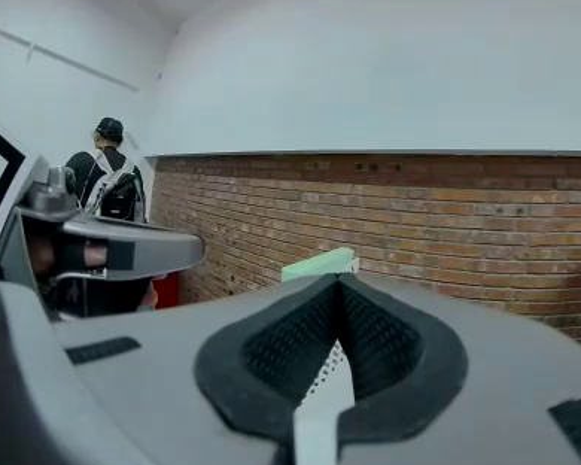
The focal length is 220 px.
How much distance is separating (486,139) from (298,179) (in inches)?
36.69

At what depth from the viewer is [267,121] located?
115.9 centimetres

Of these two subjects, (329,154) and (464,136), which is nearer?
(464,136)

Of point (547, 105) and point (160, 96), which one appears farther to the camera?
point (160, 96)

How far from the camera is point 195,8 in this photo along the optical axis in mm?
1688

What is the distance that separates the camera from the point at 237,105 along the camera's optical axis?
1.304 metres

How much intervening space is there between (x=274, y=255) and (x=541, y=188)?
4.457 feet

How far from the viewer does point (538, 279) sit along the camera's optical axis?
1.942 feet

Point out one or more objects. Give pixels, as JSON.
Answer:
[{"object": "folder", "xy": [322, 264]}]

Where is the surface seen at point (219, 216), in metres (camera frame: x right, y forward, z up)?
(-0.509, 1.653, 0.099)

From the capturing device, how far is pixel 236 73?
1.317 metres

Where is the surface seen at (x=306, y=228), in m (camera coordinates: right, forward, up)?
(0.081, 1.215, 0.018)

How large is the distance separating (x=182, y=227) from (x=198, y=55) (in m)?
1.543

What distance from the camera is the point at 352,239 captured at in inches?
41.88

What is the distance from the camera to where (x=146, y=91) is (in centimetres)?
208.7

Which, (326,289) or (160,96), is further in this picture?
(160,96)

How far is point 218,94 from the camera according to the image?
1.431 meters

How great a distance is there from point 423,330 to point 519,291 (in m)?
1.057
